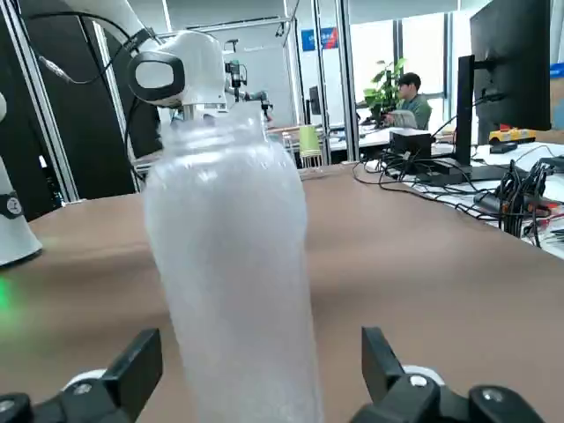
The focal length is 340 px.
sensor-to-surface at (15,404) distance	92 mm
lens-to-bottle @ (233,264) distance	160 mm
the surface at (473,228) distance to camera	595 mm
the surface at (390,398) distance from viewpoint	91 mm
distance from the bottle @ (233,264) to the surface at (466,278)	394 mm
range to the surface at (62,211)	1225 mm
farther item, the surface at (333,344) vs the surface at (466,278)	the surface at (466,278)
